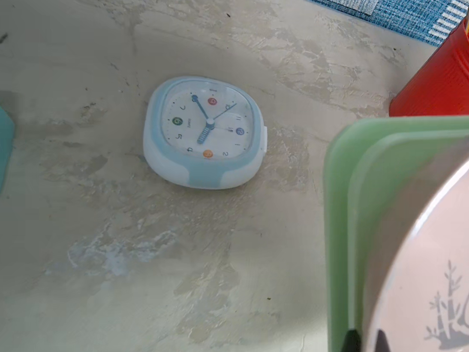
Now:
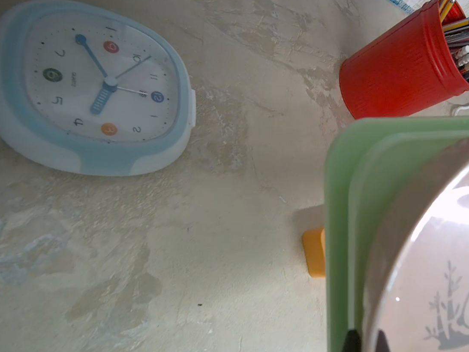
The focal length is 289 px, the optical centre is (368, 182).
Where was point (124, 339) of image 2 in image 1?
[211, 317]
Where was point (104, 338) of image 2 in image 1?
[197, 313]
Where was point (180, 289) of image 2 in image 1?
[254, 283]
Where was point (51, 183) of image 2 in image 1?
[172, 196]
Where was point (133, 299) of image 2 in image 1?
[219, 286]
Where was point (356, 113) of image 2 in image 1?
hidden
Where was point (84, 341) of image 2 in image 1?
[184, 314]
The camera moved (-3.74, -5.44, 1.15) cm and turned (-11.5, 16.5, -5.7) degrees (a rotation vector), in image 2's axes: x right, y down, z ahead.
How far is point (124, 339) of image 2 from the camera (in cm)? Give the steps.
Same point in image 1: (211, 317)
Lens distortion: small, but non-square pixels can throw off triangulation
Estimated depth ≈ 18.9 cm
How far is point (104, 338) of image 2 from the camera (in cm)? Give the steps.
Same point in image 1: (197, 313)
Lens distortion: small, but non-square pixels can throw off triangulation
Estimated depth ≈ 18.2 cm
